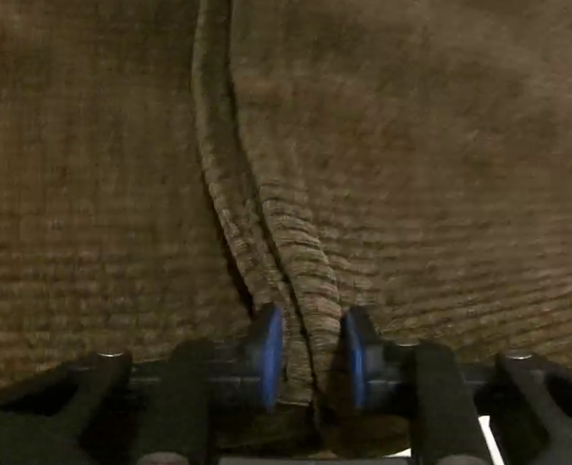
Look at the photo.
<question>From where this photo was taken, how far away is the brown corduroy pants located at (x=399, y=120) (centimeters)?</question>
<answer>It's 19.6 cm away.</answer>
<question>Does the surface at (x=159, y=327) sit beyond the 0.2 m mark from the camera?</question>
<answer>No.</answer>
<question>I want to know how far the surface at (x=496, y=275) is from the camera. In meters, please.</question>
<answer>The depth is 0.190 m.</answer>
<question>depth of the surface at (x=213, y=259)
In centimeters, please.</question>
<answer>Close to 17.3 cm.</answer>
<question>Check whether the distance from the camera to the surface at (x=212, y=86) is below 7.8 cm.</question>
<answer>No.</answer>
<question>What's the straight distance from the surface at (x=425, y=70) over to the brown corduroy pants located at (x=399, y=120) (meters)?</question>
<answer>roughly 0.030 m</answer>
